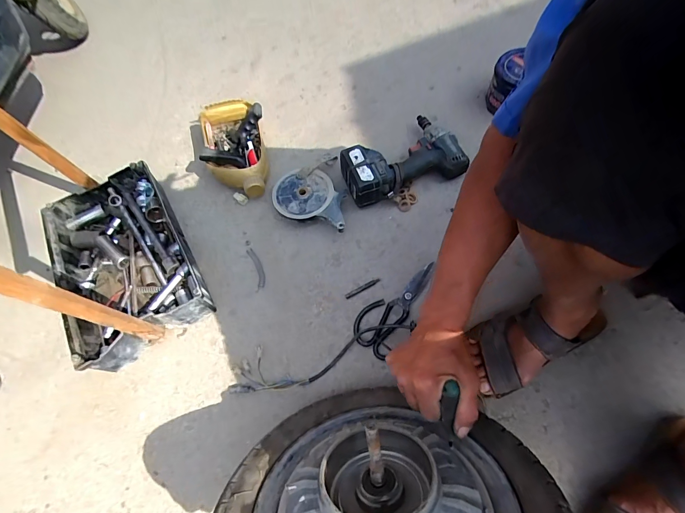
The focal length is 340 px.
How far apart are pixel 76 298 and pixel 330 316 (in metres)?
0.36

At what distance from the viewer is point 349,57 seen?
2.509ft

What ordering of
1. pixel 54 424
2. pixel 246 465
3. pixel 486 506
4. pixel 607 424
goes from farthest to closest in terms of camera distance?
pixel 54 424
pixel 607 424
pixel 246 465
pixel 486 506

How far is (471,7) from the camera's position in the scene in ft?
2.70

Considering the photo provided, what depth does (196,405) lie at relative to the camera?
552 mm

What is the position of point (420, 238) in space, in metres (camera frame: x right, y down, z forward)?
(0.149, -0.035, 0.643)

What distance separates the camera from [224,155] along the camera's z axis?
670 mm

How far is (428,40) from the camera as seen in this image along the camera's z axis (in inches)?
30.98

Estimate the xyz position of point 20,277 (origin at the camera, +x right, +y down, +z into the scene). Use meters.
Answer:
(-0.332, 0.022, 0.347)

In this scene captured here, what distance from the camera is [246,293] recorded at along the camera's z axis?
24.79 inches

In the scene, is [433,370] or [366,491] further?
[433,370]

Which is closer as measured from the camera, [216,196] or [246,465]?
[246,465]

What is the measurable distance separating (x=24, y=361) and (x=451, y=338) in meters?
0.73

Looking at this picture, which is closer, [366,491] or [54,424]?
[366,491]

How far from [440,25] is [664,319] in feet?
2.51

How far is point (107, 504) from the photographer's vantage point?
49.9 centimetres

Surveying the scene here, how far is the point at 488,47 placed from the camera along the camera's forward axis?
0.78m

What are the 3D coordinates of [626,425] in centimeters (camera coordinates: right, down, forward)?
(41.2, 24.6, 49.0)

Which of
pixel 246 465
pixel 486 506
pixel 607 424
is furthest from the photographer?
pixel 607 424

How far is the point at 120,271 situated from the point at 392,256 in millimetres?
508

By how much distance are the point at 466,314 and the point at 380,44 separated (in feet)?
2.22

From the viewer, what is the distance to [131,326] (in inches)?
20.06

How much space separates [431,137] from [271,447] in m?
0.59
